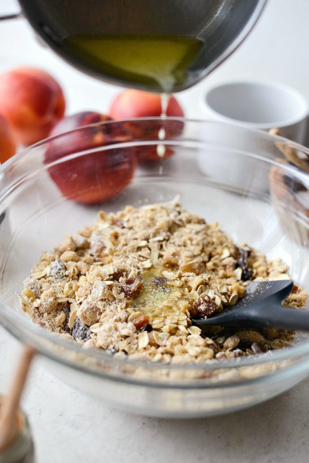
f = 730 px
Set the gripper width for the chopped walnut at 204,307: how wide is it? Answer in centimetres. -> 1.5 centimetres
Does the peach at 90,166 measure less than 20 centimetres from side to side? -> Yep
The chopped walnut at 204,307 — depth? Answer in centimetres. -> 47.5 centimetres
